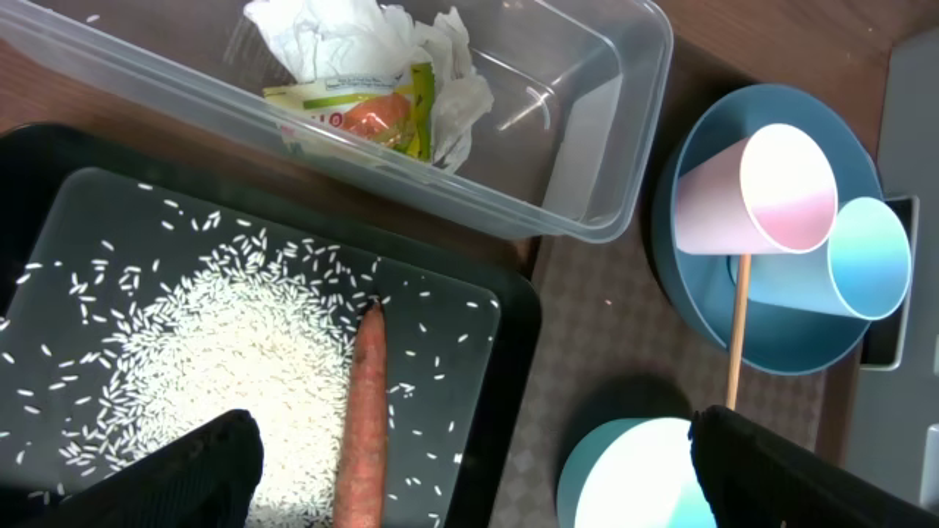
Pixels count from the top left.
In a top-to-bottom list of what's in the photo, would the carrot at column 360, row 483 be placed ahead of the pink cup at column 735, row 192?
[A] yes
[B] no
[B]
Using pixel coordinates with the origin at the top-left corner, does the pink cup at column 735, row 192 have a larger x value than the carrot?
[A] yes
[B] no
[A]
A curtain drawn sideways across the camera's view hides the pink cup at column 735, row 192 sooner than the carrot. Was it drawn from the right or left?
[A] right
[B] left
[A]
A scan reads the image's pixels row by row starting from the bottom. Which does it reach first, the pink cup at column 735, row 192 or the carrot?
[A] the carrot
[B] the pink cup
[A]
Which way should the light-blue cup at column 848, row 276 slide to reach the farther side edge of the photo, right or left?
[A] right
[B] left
[B]
